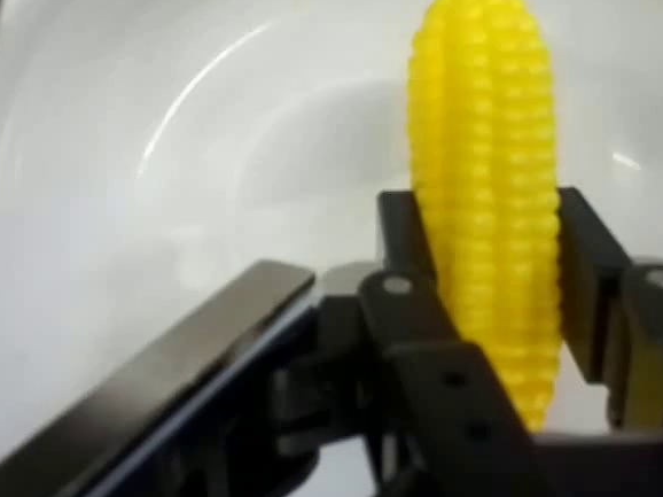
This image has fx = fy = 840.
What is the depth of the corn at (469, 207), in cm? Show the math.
Actual size ≈ 2.5 cm
Opposite edges: (419, 209), (558, 204)
Size in the image = √((558 - 419)² + (209 - 204)²) = 139 px
Distance from the camera = focal length × actual size / size in the image = 840 × 2.5 / 139 = 15.1 cm
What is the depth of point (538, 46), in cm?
16.0
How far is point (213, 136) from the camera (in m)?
0.223
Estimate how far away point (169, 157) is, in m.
0.222
